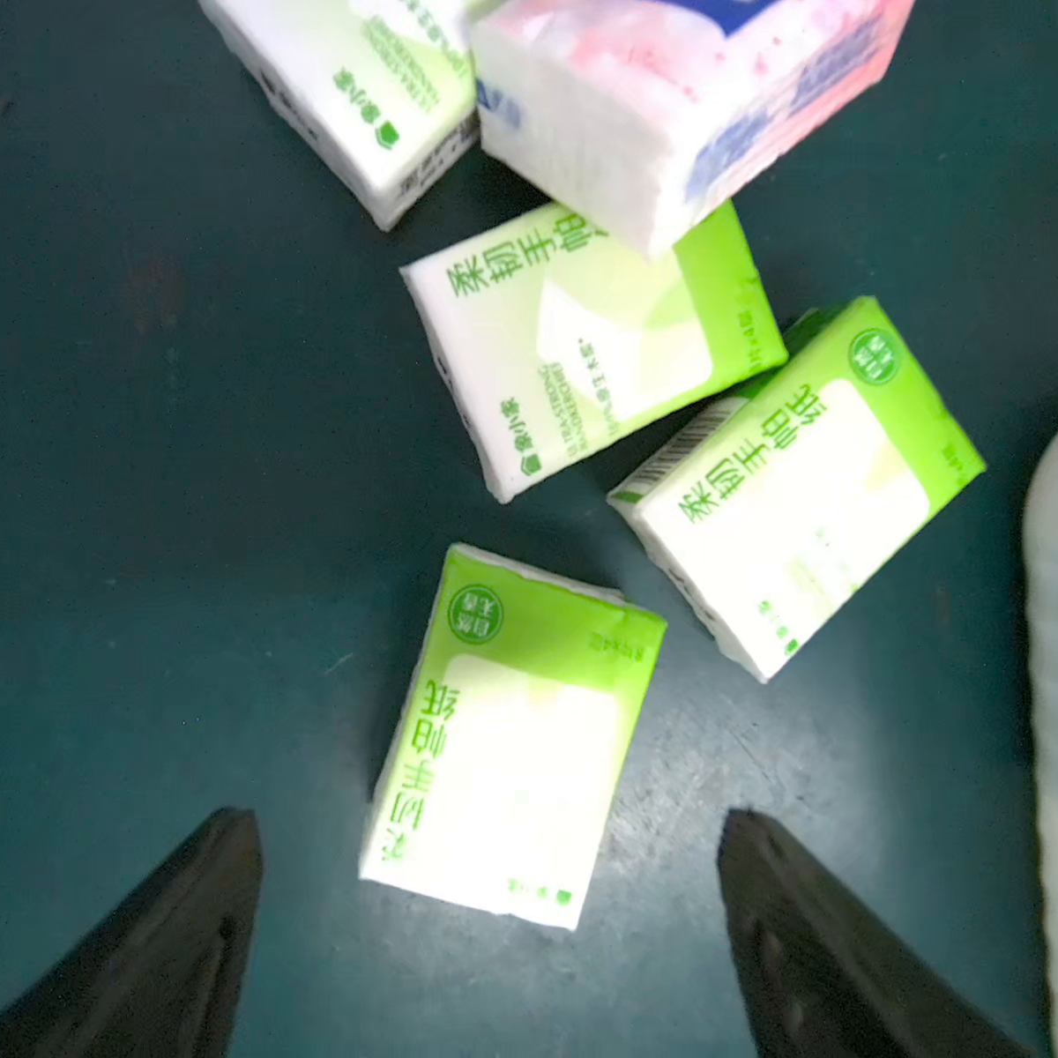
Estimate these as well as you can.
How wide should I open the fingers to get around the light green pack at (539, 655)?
5.1 cm
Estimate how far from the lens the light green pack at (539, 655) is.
13.3 cm
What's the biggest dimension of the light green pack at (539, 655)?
7.2 cm
